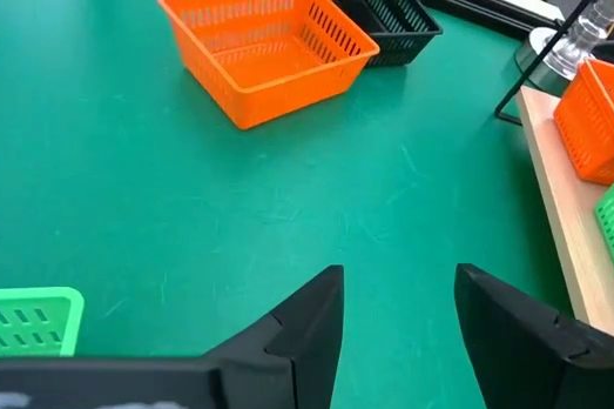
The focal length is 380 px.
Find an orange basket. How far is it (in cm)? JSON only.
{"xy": [275, 53], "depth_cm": 37.8}
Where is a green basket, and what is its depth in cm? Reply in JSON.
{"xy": [33, 315], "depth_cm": 16.5}
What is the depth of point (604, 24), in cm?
46.4
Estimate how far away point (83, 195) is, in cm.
24.6
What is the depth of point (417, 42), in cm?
39.8
